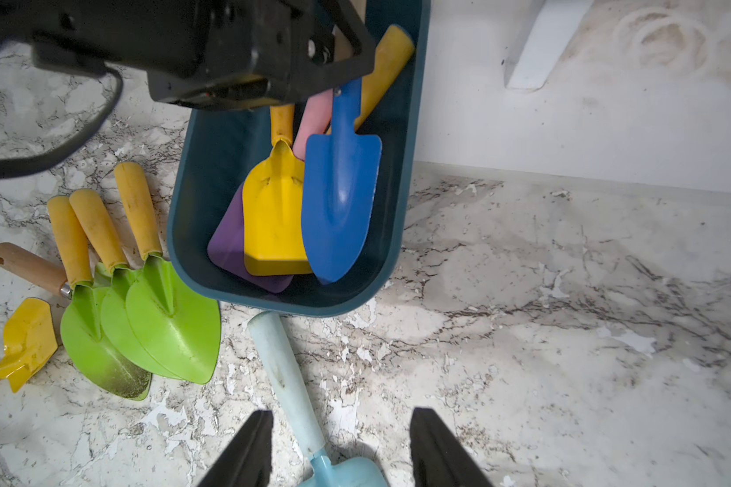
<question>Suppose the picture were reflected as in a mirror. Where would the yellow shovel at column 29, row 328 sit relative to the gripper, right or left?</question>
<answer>right</answer>
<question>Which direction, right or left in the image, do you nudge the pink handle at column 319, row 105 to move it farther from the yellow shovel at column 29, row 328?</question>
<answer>right</answer>
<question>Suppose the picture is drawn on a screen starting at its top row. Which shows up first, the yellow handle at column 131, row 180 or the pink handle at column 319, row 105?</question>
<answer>the pink handle</answer>
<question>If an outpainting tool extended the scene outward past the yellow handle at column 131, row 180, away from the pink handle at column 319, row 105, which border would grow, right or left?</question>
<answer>left</answer>
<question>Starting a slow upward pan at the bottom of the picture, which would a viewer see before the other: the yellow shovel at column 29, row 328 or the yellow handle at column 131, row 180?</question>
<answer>the yellow shovel</answer>
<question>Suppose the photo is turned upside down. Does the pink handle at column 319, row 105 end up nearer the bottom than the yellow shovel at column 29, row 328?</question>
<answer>yes</answer>
